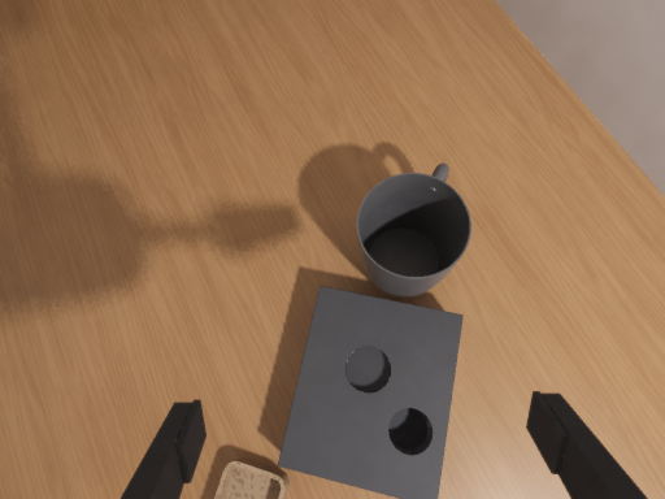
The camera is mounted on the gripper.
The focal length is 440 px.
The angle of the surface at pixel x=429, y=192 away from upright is 1 deg.
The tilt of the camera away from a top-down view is 18 deg.
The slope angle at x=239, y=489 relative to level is 0 deg.
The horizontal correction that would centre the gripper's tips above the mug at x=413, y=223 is 11.5 cm.
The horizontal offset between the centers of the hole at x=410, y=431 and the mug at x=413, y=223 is 13.1 cm.
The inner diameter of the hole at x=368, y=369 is 3.3 cm.
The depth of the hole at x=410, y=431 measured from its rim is 2.8 cm.
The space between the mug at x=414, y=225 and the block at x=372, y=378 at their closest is 0.6 cm.
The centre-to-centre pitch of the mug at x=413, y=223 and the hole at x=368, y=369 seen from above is 9.5 cm.
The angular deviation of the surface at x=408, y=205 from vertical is 4 deg.
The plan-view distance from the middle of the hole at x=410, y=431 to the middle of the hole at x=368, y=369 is 5.0 cm.
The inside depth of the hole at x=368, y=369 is 0.9 cm.
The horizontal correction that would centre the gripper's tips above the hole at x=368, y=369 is 2.1 cm.
